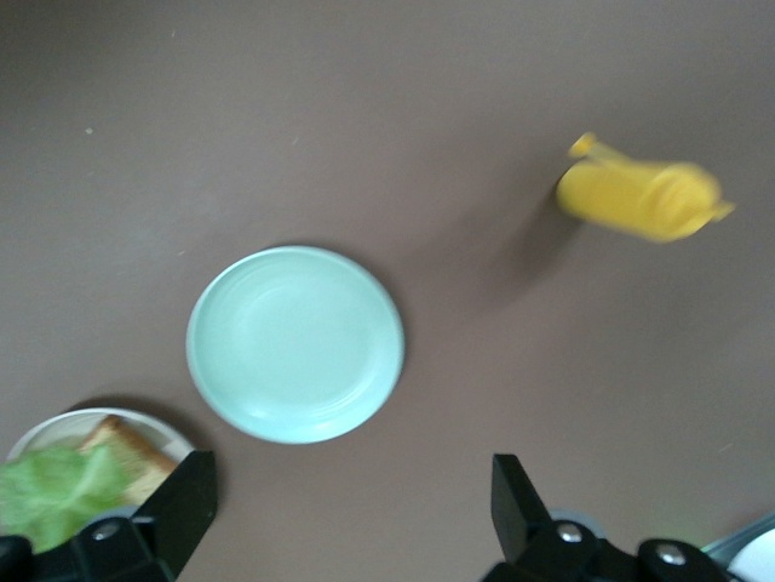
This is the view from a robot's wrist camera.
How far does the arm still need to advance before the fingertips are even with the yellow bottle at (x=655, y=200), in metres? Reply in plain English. The gripper's remaining advance to be level with the yellow bottle at (x=655, y=200) is 0.152 metres.
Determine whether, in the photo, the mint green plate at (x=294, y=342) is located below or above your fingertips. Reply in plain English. The mint green plate at (x=294, y=342) appears above the fingertips in the photo.
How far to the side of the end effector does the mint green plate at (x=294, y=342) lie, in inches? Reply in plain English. The side offset from the fingertips to the mint green plate at (x=294, y=342) works out to 3.2 inches to the left.
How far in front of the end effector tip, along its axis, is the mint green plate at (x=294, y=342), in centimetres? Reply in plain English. In the gripper's forward direction, the gap from the tips to the mint green plate at (x=294, y=342) measures 30.0 centimetres.
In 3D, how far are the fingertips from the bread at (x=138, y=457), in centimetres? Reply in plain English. The bread at (x=138, y=457) lies roughly 40.7 centimetres from the fingertips.
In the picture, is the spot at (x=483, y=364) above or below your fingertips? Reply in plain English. In the picture, the spot at (x=483, y=364) is above the fingertips.
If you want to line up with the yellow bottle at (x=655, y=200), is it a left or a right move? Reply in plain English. Relative to the end effector, the yellow bottle at (x=655, y=200) falls on the right.
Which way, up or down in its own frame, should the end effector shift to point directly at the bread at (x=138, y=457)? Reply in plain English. In the tool frame, the vertical direction toward the bread at (x=138, y=457) is down.
